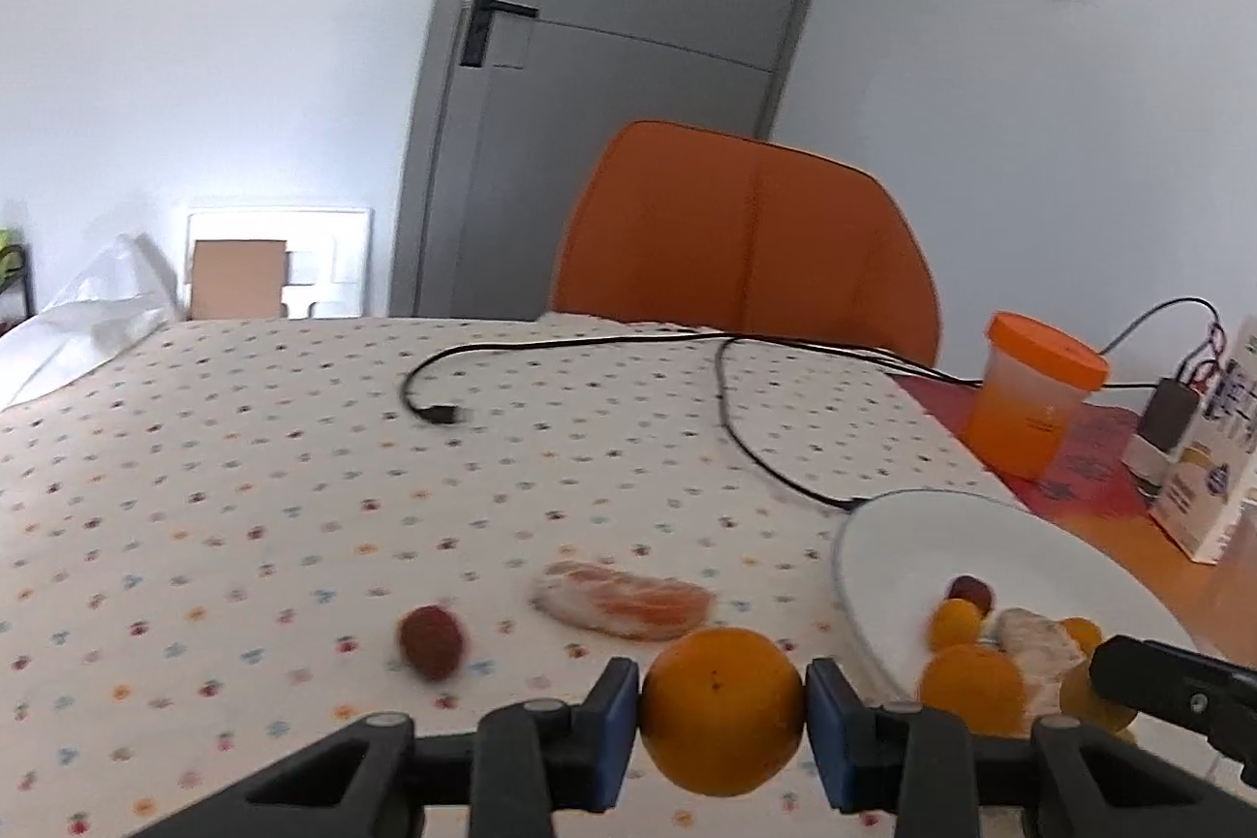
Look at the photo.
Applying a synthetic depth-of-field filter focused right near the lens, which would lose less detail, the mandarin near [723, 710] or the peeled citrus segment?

The mandarin.

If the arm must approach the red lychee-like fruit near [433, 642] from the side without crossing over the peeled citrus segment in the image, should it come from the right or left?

Left.

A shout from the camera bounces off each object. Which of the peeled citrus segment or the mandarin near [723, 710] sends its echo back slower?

The peeled citrus segment.

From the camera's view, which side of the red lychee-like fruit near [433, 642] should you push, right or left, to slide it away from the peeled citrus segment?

Right.

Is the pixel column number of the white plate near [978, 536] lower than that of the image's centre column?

No.

